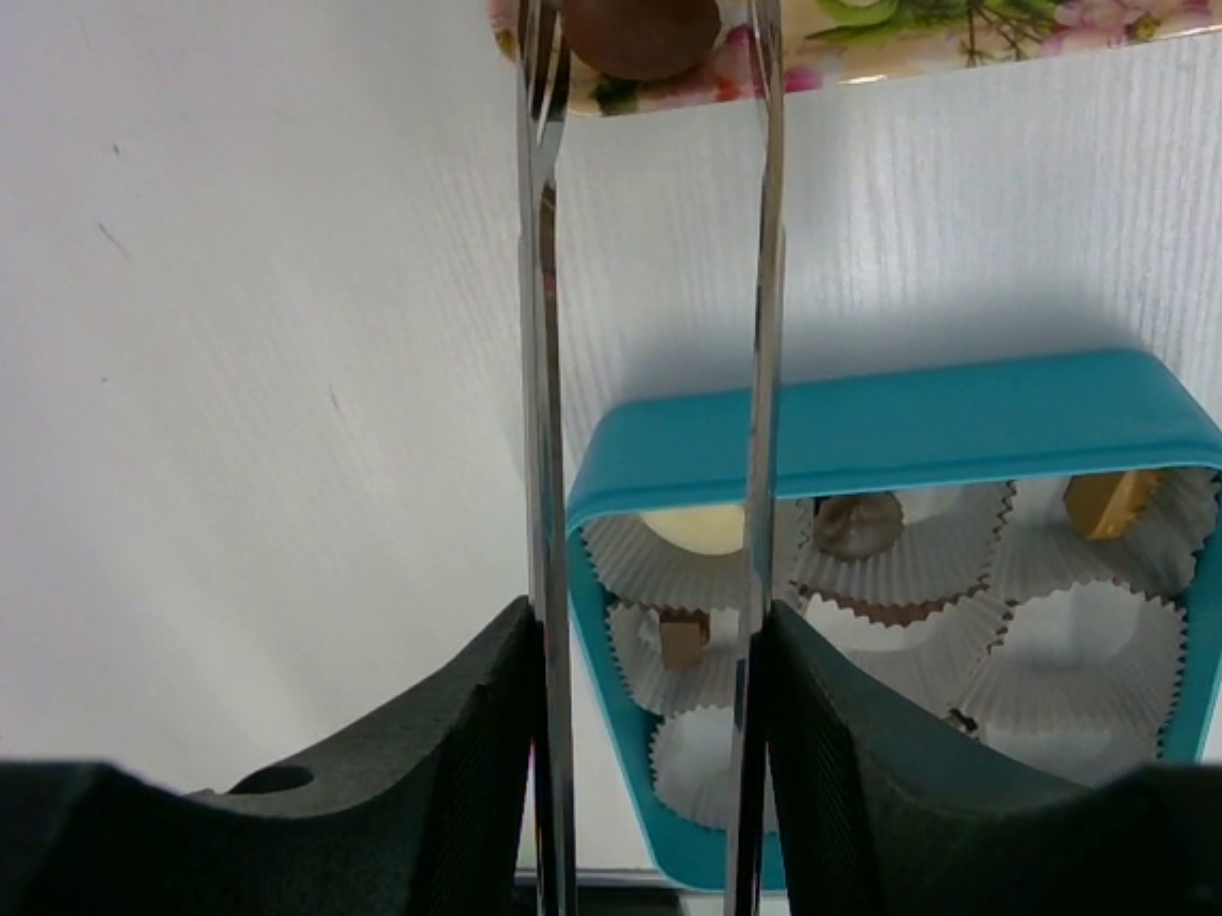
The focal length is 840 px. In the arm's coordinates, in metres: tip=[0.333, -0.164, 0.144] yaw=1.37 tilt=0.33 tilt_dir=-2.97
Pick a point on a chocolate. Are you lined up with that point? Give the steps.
Chocolate: at (645, 41)
Spot straight below the gripper: (705, 349)
Offset right in the picture ~ -0.015 m
Offset up in the picture ~ 0.085 m
Picture right, in the arm's axes = (cos(yaw), sin(yaw)) = (cos(1.37), sin(1.37)) = (0.199, 0.980)
Picture up, in the arm's axes = (-sin(yaw), cos(yaw)) = (-0.980, 0.199)
Move = offset right * picture right + offset up * picture up = -0.015 * (0.199, 0.980) + 0.085 * (-0.980, 0.199) = (-0.086, 0.002) m
Goal = tip + move = (0.333, -0.164) + (-0.086, 0.002) = (0.247, -0.162) m
Distance to move = sqrt((-0.086)**2 + 0.002**2) = 0.086 m
Lined up (within 0.02 m)? 0.086 >= 0.02, so no
